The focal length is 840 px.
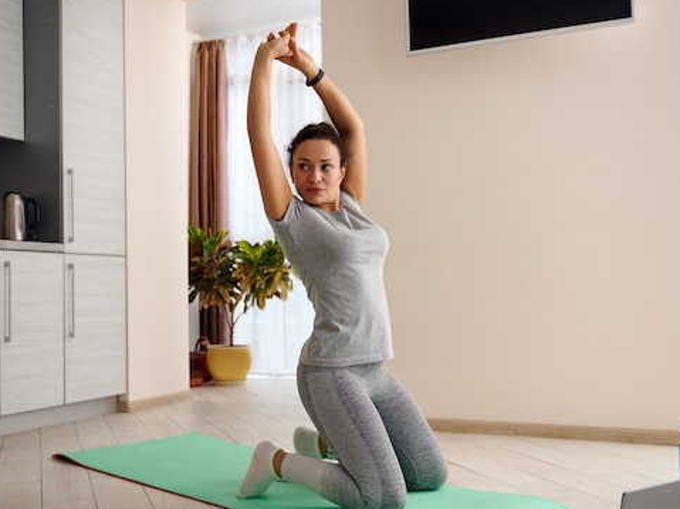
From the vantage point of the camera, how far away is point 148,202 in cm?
452

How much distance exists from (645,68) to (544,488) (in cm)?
175

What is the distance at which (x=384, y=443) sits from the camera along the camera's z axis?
2.21 meters

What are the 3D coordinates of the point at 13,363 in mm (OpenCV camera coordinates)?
(-1399, 468, 3569)

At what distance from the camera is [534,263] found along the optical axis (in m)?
3.54

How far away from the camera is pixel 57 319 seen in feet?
12.5

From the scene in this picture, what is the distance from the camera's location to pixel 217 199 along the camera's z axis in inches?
249

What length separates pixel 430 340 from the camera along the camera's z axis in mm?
3703

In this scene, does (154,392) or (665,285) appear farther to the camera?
(154,392)

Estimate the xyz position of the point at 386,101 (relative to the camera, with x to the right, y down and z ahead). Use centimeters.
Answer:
(21, -69, 382)

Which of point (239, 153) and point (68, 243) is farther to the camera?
point (239, 153)

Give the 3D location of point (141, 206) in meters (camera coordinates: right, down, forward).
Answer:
(-1.06, -0.26, 4.46)

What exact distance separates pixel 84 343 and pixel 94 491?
151 centimetres

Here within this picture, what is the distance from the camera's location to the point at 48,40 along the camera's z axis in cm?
401

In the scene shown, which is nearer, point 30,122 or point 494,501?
point 494,501

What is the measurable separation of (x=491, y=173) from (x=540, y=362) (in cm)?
82

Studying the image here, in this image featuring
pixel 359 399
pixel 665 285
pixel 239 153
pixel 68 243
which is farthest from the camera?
pixel 239 153

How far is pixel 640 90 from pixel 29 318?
8.97 feet

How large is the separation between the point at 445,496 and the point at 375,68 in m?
2.11

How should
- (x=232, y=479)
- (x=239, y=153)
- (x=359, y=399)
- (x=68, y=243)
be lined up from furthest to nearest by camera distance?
(x=239, y=153) > (x=68, y=243) > (x=232, y=479) > (x=359, y=399)

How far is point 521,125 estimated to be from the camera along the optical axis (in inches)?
140

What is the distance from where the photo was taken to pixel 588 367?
344 cm

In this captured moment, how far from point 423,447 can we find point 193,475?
2.65 feet
